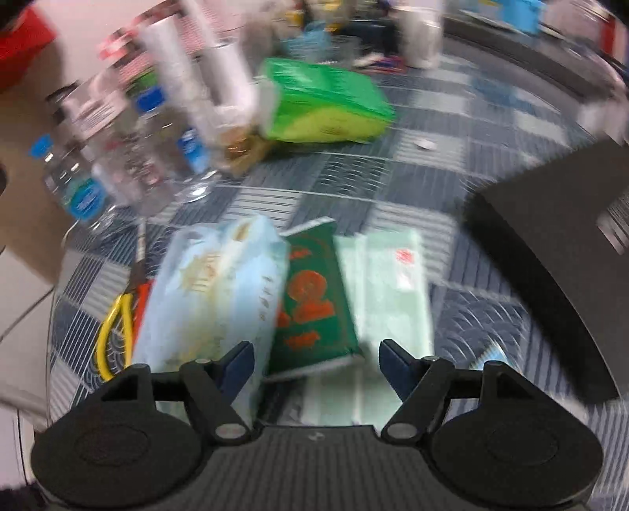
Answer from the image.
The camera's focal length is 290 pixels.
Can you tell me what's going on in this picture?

A black gripper reaches over a table with a blue and grey patterned covering, where packets, scissors, plastic bottles, a bright green bag and a black box are laid out.

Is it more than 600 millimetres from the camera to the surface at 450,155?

No.

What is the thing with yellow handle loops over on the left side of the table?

It looks like a pair of scissors.

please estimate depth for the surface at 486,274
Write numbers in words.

Two hundred eight millimetres.

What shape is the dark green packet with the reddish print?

Roughly rectangular and flat

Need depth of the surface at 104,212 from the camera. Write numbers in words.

Three hundred thirty-four millimetres.

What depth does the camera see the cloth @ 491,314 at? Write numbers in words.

One hundred ninety-one millimetres.

